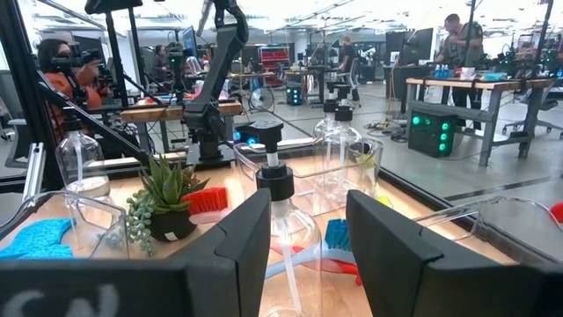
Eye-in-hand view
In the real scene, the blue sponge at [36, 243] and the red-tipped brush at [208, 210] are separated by 26.9 centimeters, point to point.
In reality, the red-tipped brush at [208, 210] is 5.7 centimeters wide.
